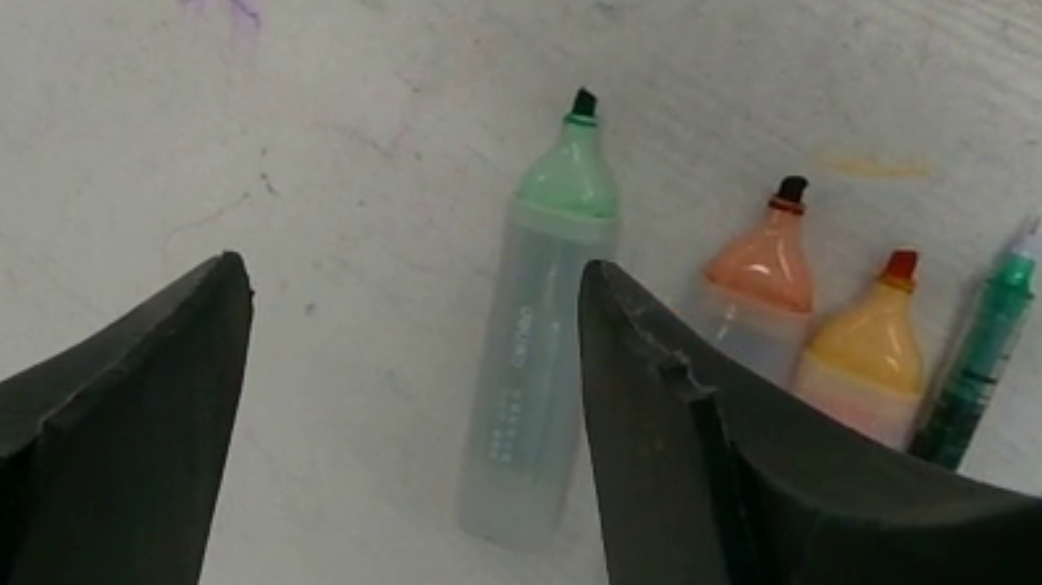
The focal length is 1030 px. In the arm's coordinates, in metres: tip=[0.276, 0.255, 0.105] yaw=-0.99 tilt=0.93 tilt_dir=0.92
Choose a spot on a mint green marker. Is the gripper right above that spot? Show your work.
Mint green marker: pixel (562, 213)
Where the gripper would land: (581, 236)
Error right in the image ≈ -0.005 m
Error up in the image ≈ 0.005 m
Image right, in the arm's axes = (cos(yaw), sin(yaw)) = (cos(-0.99), sin(-0.99)) = (0.549, -0.836)
Image up, in the arm's axes = (-sin(yaw), cos(yaw)) = (0.836, 0.549)
Move = error right · image right + error up · image up = -0.005 · (0.549, -0.836) + 0.005 · (0.836, 0.549) = (0.001, 0.007) m
Target = tip + move = (0.276, 0.255) + (0.001, 0.007) = (0.277, 0.262) m
Distance to move = √(0.001² + 0.007²) = 0.007 m
Lined up (within 0.02 m)? 0.007 < 0.02, so yes
